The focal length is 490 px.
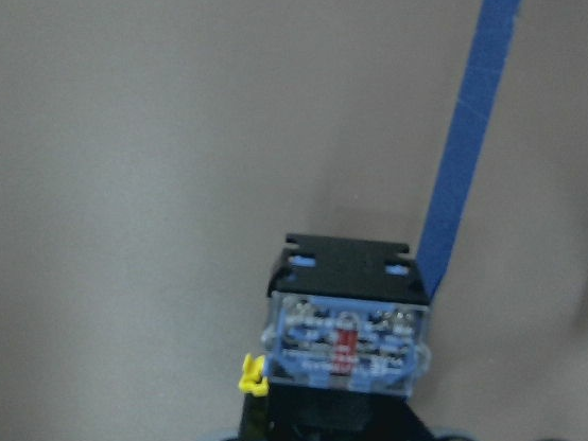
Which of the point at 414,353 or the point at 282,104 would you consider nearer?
the point at 414,353

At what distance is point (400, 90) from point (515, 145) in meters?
0.04

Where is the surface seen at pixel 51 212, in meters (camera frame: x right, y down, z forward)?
(-0.082, -0.003, 0.165)

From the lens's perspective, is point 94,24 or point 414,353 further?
point 94,24

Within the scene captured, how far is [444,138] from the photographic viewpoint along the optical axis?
0.14 meters

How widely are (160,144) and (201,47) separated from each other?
32 mm

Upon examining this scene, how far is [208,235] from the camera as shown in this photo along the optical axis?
0.520 feet

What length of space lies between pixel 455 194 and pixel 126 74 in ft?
0.34

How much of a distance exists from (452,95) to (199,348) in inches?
4.47

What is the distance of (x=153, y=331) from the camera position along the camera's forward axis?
0.17 m

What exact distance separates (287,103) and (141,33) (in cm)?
4.9

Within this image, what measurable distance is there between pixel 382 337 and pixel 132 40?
11.2 centimetres

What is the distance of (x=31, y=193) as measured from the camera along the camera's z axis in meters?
0.17

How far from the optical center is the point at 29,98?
0.16 m

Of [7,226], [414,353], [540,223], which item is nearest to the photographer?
[414,353]

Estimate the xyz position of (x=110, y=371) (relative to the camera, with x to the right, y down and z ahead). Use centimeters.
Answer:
(-6.6, 5.5, 17.5)

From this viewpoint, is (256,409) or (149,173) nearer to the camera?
(256,409)

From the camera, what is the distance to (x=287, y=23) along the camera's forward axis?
14.1 centimetres

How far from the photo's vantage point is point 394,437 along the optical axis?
0.12 meters

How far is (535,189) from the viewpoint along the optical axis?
0.14 meters

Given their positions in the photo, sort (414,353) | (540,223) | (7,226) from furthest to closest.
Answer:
(7,226), (540,223), (414,353)

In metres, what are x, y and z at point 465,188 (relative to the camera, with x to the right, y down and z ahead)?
(0.049, -0.009, 0.143)

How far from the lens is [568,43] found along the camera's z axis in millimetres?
131
